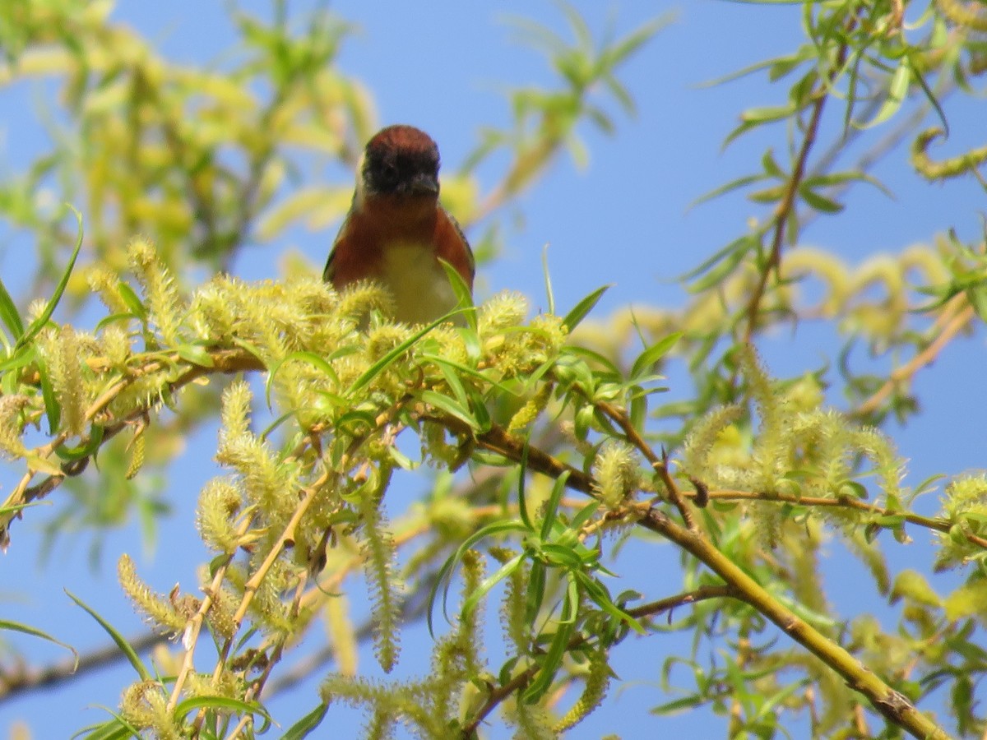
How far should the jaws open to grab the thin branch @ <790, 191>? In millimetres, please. 4
